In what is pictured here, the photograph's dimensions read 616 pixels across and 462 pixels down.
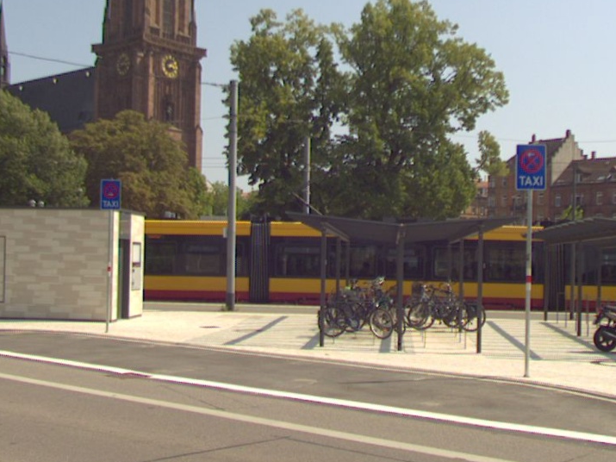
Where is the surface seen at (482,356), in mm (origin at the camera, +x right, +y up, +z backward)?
(3202, -2255, -15870)

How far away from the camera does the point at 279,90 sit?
62342mm

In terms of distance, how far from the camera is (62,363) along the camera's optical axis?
1325 centimetres

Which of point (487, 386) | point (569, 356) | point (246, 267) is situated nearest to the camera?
point (487, 386)

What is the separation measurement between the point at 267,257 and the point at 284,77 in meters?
33.0

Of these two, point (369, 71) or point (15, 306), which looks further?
point (369, 71)

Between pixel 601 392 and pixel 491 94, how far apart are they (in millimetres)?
51520

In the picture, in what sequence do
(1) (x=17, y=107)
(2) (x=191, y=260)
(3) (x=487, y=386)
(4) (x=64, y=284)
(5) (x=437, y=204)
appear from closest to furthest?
1. (3) (x=487, y=386)
2. (4) (x=64, y=284)
3. (2) (x=191, y=260)
4. (5) (x=437, y=204)
5. (1) (x=17, y=107)

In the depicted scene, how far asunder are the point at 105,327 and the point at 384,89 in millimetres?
45297

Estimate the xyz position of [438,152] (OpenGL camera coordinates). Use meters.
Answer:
(9.42, 5.48, -62.41)

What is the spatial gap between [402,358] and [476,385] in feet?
12.1

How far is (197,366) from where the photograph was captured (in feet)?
42.2

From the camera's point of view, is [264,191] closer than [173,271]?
No

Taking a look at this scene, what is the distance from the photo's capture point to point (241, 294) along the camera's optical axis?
3298cm

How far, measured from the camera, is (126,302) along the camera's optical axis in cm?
2316

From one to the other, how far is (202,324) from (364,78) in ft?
140

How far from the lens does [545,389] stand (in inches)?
423

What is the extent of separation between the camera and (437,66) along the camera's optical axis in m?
61.4

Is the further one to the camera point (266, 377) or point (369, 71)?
point (369, 71)

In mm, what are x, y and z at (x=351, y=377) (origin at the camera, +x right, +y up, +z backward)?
(592, -1938, -11619)

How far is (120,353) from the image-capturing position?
1469cm

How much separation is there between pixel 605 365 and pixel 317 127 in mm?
51361

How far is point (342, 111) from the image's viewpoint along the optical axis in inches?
2470
